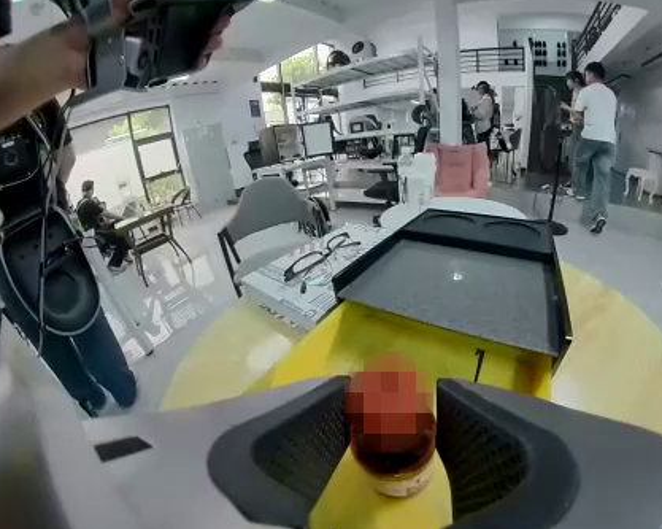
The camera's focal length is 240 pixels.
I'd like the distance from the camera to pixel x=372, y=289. The z-distance from the camera to pixel x=372, y=289 is 0.8 feet.
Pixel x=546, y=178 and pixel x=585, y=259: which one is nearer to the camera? Between pixel x=546, y=178 and pixel x=585, y=259, the one that comes first in depth is pixel x=585, y=259.
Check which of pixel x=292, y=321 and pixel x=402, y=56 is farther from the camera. Depth comparison of pixel x=292, y=321 and pixel x=402, y=56: the farther is pixel x=402, y=56.
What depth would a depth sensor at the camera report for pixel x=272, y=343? The estimated depth of pixel x=272, y=343 from the camera is 1.0 feet.
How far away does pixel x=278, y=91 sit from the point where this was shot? Relative to the camera, pixel x=278, y=91 sits at a depth of 22.1 feet.
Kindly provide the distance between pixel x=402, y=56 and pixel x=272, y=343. The 3D distance between pixel x=402, y=56 and pixel x=272, y=343 comes to 9.8 feet.
